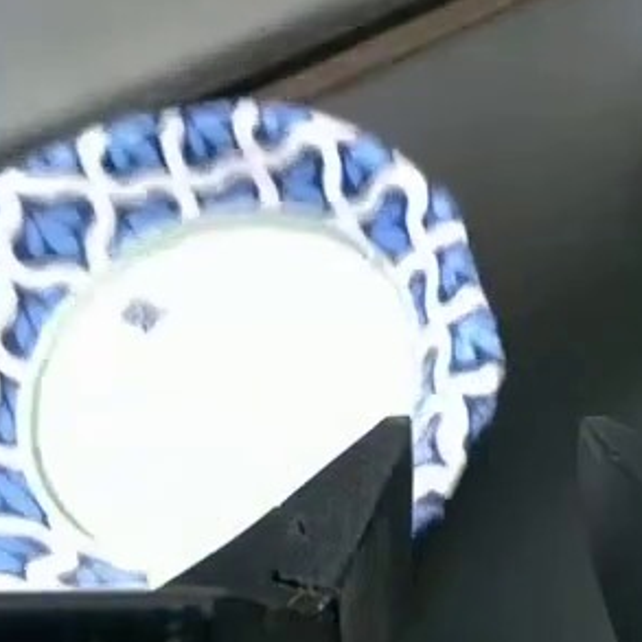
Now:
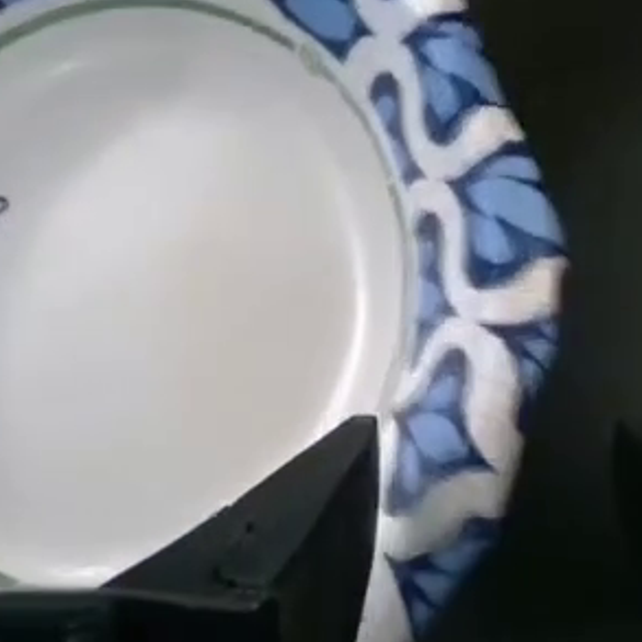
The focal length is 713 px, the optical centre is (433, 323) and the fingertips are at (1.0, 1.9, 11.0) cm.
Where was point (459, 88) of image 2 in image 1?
[458, 277]
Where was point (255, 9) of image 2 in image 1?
[351, 233]
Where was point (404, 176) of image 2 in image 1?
[421, 326]
